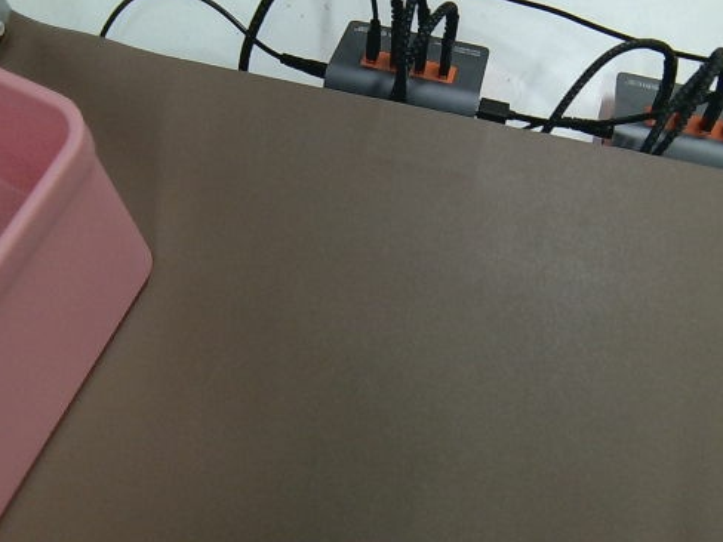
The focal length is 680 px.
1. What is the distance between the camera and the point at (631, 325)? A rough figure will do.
284 millimetres
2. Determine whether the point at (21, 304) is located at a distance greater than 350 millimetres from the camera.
no
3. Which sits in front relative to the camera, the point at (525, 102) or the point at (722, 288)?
the point at (722, 288)
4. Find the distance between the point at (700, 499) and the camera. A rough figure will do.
259 millimetres
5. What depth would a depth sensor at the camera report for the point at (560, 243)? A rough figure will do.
298 millimetres
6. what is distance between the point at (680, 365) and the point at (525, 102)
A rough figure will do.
226 millimetres
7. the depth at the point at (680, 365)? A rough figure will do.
278 millimetres
